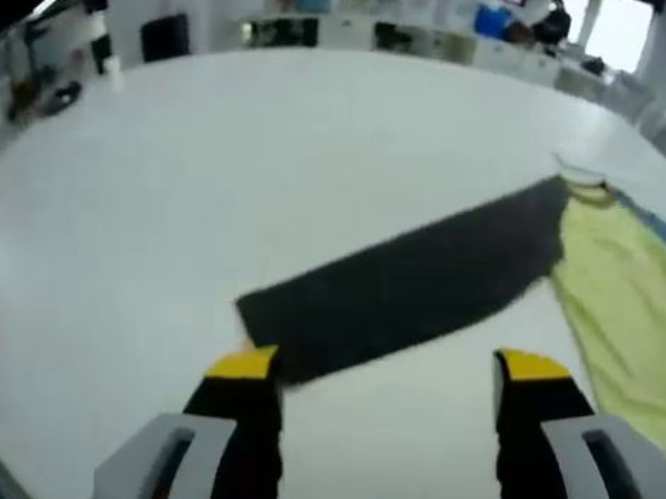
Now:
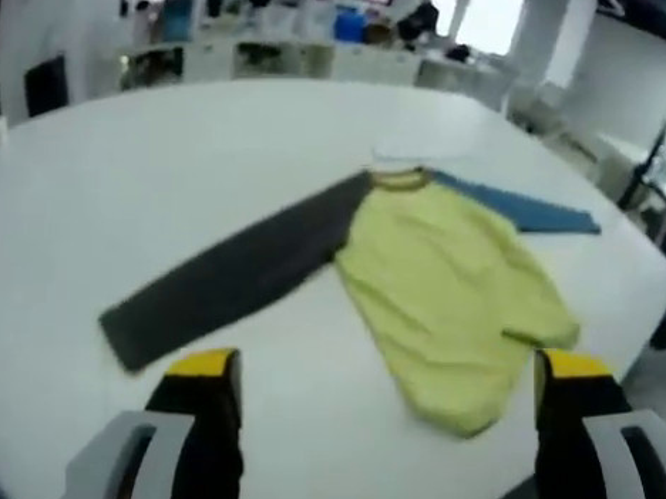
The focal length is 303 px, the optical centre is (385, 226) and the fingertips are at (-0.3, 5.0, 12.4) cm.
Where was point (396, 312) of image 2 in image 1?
[603, 340]
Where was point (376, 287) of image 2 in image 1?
[589, 311]
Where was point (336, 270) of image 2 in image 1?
[553, 286]
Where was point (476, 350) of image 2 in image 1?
[660, 392]
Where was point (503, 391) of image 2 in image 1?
out of view
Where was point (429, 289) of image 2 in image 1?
[629, 320]
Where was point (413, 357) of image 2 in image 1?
[614, 392]
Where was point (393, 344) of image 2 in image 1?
[601, 375]
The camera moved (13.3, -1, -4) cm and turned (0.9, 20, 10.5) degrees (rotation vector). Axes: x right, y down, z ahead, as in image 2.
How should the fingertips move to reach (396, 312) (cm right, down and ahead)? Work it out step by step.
Same point in image 1: (603, 340)
Lens distortion: too large to triangulate
Depth by eye ≈ 32.6 cm
Right of the camera ≈ 1.2 cm
Down from the camera ≈ 9.5 cm
From the fingertips = (right, down, depth) - fingertips = (1.2, 9.5, 32.6) - (-0.3, 5.0, 12.4) = (1.5, 4.5, 20.2) cm
Between the fingers? no
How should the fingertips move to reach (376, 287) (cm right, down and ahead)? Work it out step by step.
Same point in image 1: (589, 311)
Lens distortion: too large to triangulate
Depth by eye ≈ 34.5 cm
Right of the camera ≈ -1.0 cm
Down from the camera ≈ 7.1 cm
From the fingertips = (right, down, depth) - fingertips = (-1.0, 7.1, 34.5) - (-0.3, 5.0, 12.4) = (-0.7, 2.1, 22.1) cm
Between the fingers? no
